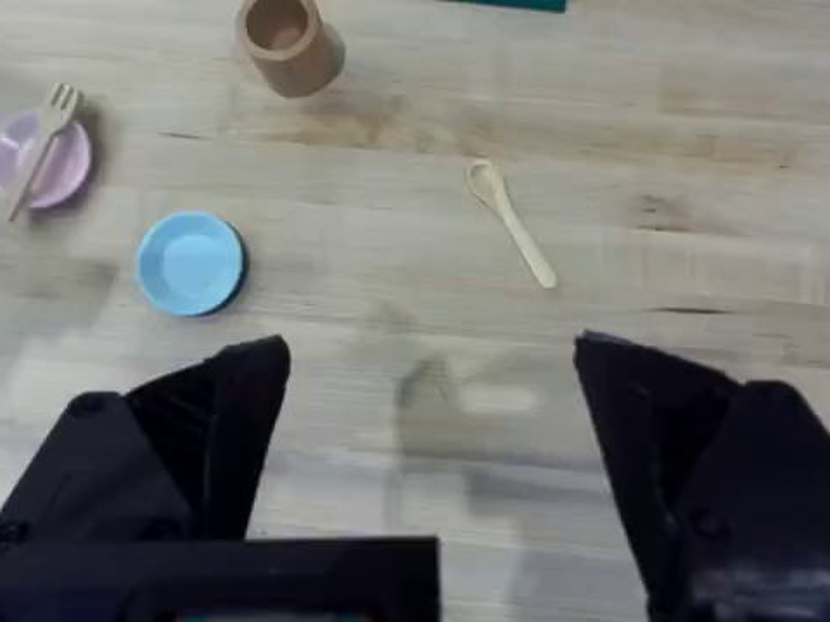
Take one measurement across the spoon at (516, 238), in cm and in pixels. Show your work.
True size ≈ 11.1 cm
Endpoints: (473, 159), (544, 288)
Apparent size = sqrt((544 - 473)^2 + (288 - 159)^2) = 147 px
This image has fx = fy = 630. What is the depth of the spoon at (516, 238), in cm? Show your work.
Distance = focal length * true size / apparent size = 630 * 11.1 / 147 = 47.6 cm
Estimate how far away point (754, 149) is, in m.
0.475
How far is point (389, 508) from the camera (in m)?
0.450
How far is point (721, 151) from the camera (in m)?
0.476
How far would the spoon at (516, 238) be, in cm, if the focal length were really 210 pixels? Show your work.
Distance = focal length * true size / apparent size = 210 * 11.1 / 147 = 15.9 cm
